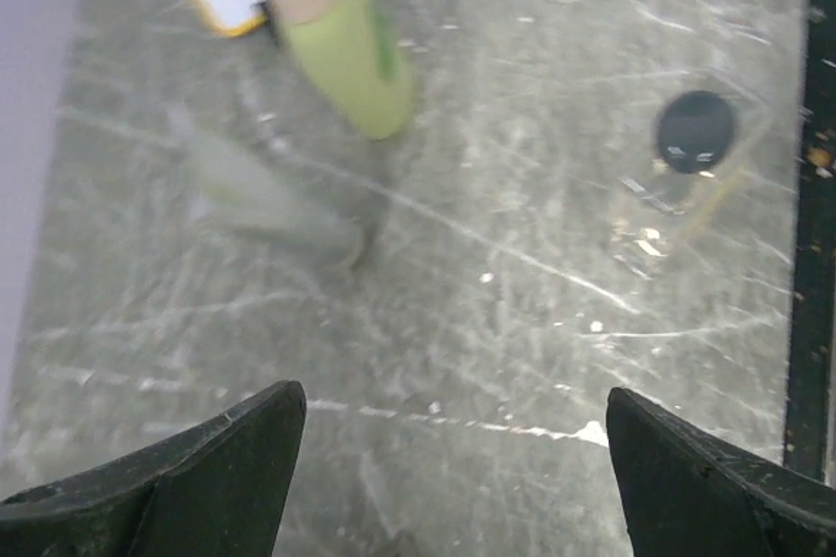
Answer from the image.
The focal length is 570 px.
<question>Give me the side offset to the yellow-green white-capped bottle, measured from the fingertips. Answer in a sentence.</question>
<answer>It's 8.7 centimeters to the left.</answer>
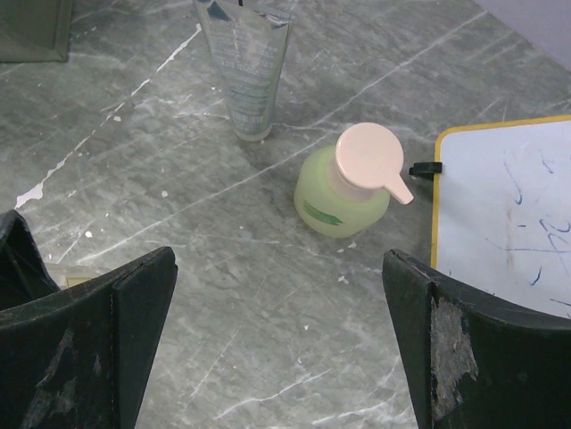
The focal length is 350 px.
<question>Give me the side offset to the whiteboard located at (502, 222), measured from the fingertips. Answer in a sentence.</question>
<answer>It's 22.3 centimeters to the right.</answer>
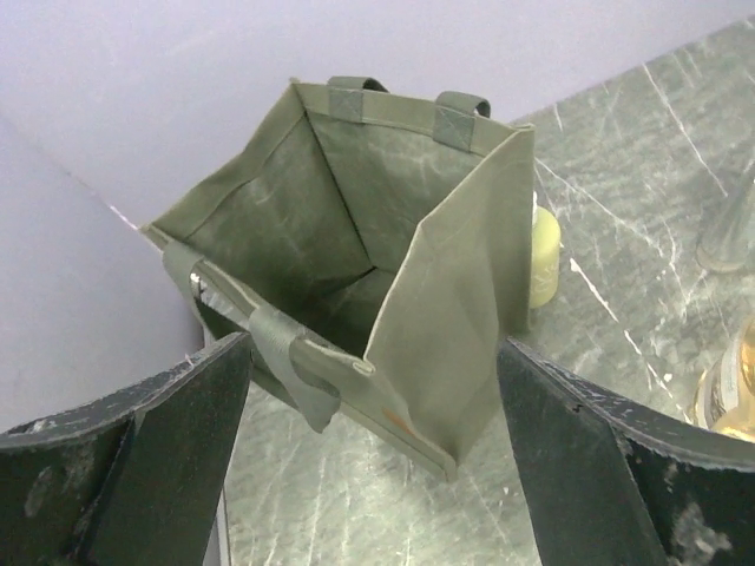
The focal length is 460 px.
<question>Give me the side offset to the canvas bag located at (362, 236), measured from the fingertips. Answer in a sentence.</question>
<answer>It's 2.3 centimeters to the left.</answer>
